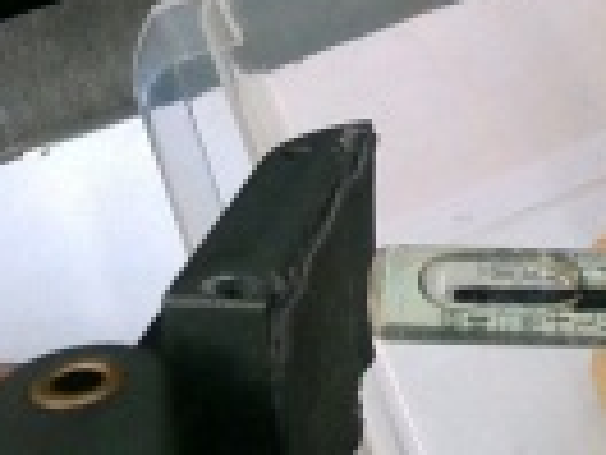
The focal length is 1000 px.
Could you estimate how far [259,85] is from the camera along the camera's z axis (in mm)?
152

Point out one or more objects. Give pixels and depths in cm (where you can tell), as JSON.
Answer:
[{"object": "small clear tube", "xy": [562, 291]}, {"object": "open drawer", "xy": [470, 57], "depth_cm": 17.1}]

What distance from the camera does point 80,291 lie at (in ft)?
1.52

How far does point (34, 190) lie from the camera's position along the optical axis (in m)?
0.49

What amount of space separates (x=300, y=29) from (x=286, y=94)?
0.01 m

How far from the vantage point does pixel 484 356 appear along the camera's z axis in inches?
16.32

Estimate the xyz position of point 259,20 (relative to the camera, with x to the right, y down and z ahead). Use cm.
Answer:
(-0.6, -3.0, 14.6)

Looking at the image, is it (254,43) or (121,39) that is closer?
(254,43)

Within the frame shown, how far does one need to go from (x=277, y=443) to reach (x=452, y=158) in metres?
0.13

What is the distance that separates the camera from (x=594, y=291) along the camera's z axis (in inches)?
3.37

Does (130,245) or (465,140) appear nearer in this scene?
(465,140)

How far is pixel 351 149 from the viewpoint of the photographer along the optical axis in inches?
3.74

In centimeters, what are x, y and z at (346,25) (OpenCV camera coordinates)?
(0.7, -3.1, 15.3)

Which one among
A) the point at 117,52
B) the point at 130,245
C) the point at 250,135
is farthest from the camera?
the point at 117,52

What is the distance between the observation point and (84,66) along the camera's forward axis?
1226 mm

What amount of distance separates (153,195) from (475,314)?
1.312ft

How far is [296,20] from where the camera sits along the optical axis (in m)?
0.15

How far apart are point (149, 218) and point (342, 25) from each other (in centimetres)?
33.0
